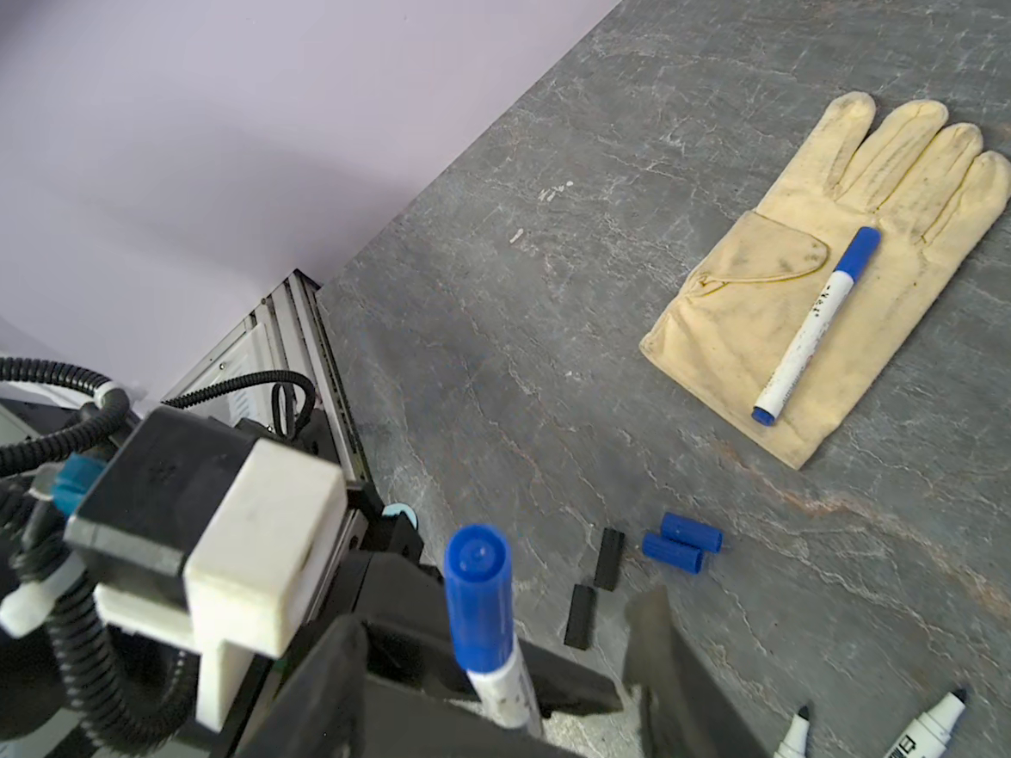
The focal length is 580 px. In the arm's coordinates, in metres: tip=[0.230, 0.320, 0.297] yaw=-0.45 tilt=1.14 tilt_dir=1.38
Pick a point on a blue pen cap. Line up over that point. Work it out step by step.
Blue pen cap: at (866, 238)
Spot straight below the gripper: (770, 711)
Offset right in the image ≈ 0.120 m
Offset up in the image ≈ 0.234 m
Image right, in the arm's axes = (cos(yaw), sin(yaw)) = (cos(-0.45), sin(-0.45)) = (0.900, -0.435)
Image up, in the arm's axes = (-sin(yaw), cos(yaw)) = (0.435, 0.900)
Move = offset right × image right + offset up × image up = 0.120 × (0.900, -0.435) + 0.234 × (0.435, 0.900) = (0.210, 0.158) m
Target = tip + move = (0.230, 0.320) + (0.210, 0.158) = (0.440, 0.478) m
Length of the move = √(0.210² + 0.158²) = 0.263 m
Lined up before moving (within 0.02 m)? 0.263 ≥ 0.02, so no
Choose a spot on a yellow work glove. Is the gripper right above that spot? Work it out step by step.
Yellow work glove: at (912, 181)
Spot straight below the gripper: (770, 711)
Offset right in the image ≈ 0.160 m
Offset up in the image ≈ 0.269 m
Image right, in the arm's axes = (cos(yaw), sin(yaw)) = (cos(-0.45), sin(-0.45)) = (0.900, -0.435)
Image up, in the arm's axes = (-sin(yaw), cos(yaw)) = (0.435, 0.900)
Move = offset right × image right + offset up × image up = 0.160 × (0.900, -0.435) + 0.269 × (0.435, 0.900) = (0.261, 0.173) m
Target = tip + move = (0.230, 0.320) + (0.261, 0.173) = (0.491, 0.493) m
Length of the move = √(0.261² + 0.173²) = 0.313 m
Lined up (within 0.02 m)? 0.313 ≥ 0.02, so no
